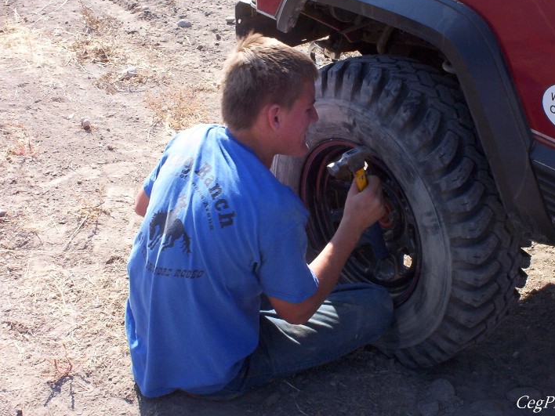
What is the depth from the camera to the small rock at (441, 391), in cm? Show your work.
Opposite edges: (428, 391), (455, 391)
True size across the line of sight ≈ 10.7 cm
Size in the image = 455 - 428 = 27 px
Focal length ≈ 680 px
Distance from the camera = focal length × true size / size in the image = 680 × 10.7 / 27 = 269.5 cm
